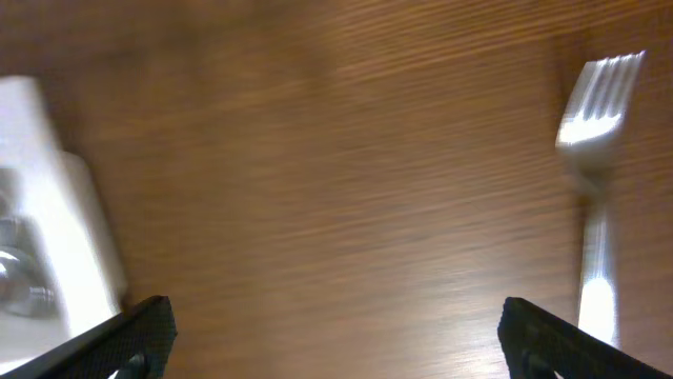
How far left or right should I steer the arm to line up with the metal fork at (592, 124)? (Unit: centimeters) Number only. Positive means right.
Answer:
13.8
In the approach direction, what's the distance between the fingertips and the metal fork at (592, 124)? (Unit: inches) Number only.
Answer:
4.2
